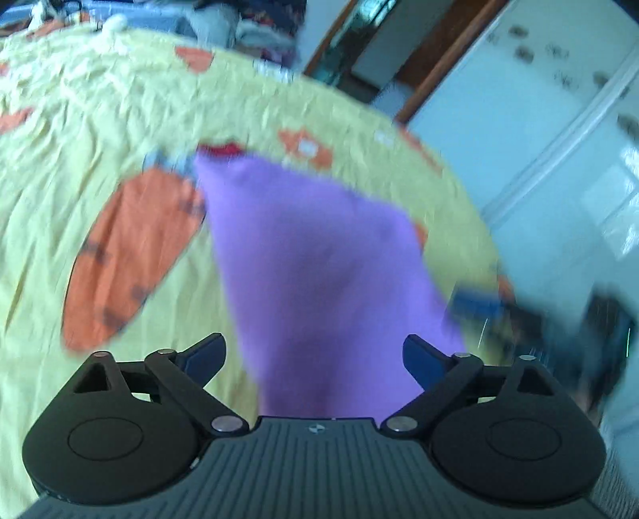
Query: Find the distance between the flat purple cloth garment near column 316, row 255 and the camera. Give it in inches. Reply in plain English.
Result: By my estimate, the flat purple cloth garment near column 316, row 255 is 10.7 in from the camera.
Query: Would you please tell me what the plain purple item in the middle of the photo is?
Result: A piece of cloth
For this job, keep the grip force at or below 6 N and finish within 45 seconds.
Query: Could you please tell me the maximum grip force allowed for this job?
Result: 6 N
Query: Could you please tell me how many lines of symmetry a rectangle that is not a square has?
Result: A rectangle that is not a square has two lines of symmetry.
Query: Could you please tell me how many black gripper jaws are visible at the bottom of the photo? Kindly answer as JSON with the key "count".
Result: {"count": 2}
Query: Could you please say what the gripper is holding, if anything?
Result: The gripper does not appear to be holding anything, as its jaws are open.
